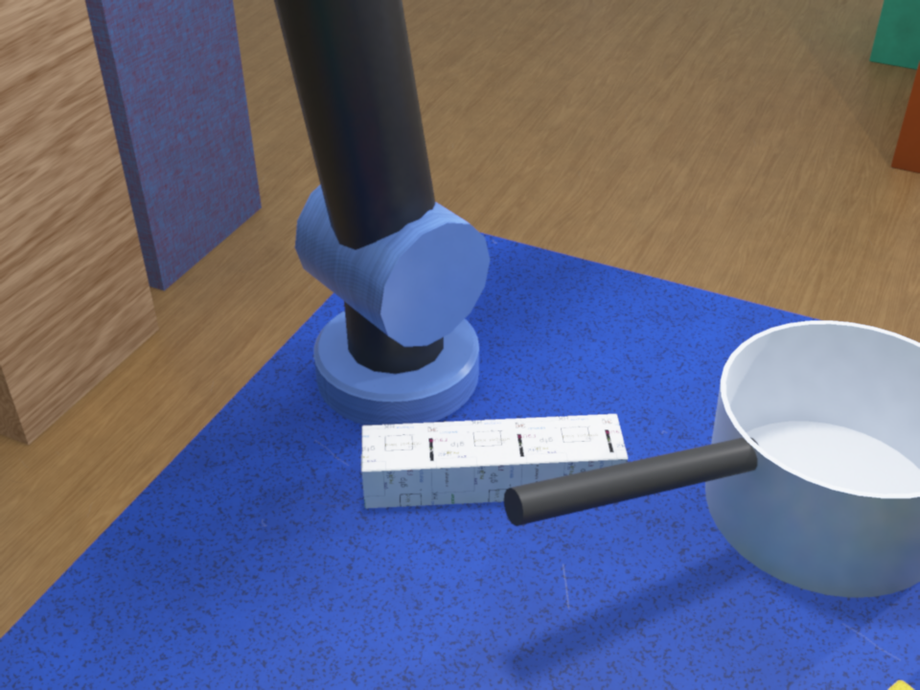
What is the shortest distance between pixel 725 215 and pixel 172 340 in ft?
3.811

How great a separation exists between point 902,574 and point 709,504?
13.0cm

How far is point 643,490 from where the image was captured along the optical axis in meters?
0.638

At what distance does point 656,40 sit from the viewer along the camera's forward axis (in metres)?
3.011

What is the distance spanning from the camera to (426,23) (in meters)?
3.112

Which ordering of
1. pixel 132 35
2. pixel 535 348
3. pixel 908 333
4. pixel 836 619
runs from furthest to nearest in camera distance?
pixel 908 333, pixel 132 35, pixel 535 348, pixel 836 619

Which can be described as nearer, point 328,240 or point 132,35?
point 328,240

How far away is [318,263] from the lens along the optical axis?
78.8cm

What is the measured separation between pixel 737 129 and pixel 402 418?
79.03 inches

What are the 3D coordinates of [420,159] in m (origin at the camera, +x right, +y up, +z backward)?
(-0.026, 0.123, -0.725)

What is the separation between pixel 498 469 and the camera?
74.7cm

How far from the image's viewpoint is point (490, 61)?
291.1 cm

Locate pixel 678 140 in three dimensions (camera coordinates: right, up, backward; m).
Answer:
(0.511, 0.480, -2.569)

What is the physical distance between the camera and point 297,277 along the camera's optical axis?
2.144 meters

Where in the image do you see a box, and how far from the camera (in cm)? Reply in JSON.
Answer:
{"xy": [481, 457], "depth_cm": 74.9}

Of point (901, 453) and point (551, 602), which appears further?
point (901, 453)

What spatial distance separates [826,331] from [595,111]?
6.538ft

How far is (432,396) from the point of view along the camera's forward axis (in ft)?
2.659
